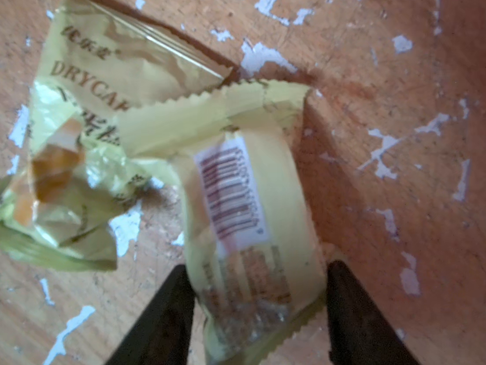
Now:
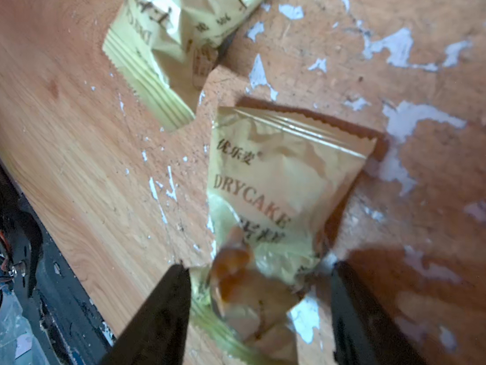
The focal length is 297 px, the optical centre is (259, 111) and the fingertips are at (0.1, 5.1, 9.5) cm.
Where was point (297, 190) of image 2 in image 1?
[154, 95]
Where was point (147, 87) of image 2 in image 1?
out of view
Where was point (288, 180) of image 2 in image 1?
[147, 84]
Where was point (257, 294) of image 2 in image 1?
[81, 199]
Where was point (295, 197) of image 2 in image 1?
[150, 101]
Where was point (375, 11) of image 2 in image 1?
out of view
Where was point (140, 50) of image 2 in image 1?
out of view
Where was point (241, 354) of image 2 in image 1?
[50, 262]
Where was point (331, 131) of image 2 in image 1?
[195, 52]
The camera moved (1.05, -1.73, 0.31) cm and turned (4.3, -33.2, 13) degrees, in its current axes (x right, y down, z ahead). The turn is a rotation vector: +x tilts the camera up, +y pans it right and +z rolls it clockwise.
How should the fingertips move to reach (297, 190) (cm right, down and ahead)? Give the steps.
In image 1: (154, 95)
Lens distortion: small, but non-square pixels can throw off triangulation
Estimated depth ≈ 8.3 cm
Right of the camera = (x - centre x) * depth / focal length = (297 - 259) * 8.3 / 297 = 1.1 cm
Down from the camera = (y - centre y) * depth / focal length = (190 - 111) * 8.3 / 297 = 2.2 cm
Offset = (right, down, depth) - fingertips = (1.1, 2.2, 8.3) - (0.1, 5.1, 9.5) = (1.0, -2.9, -1.2) cm
Would the fingertips close on that exact spot? no
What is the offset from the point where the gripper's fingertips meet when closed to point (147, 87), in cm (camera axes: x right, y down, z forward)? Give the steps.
In image 1: out of view, so can't triangulate
Estimated depth ≈ 10.0 cm
Right of the camera = (x - centre x) * depth / focal length = (147 - 259) * 10.0 / 297 = -3.8 cm
Down from the camera = (y - centre y) * depth / focal length = (87 - 111) * 10.0 / 297 = -0.8 cm
Offset = (right, down, depth) - fingertips = (-3.8, -0.8, 10.0) - (0.1, 5.1, 9.5) = (-3.9, -5.9, 0.5) cm
Would the fingertips close on that exact spot? no
